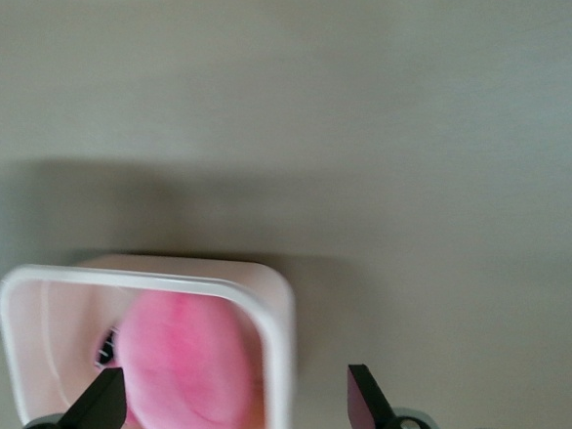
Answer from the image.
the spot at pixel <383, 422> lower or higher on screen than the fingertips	lower
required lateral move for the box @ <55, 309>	left
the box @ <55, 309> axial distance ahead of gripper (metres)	0.295
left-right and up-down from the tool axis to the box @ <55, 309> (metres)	left 0.241, down 0.066
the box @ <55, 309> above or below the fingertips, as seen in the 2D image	above
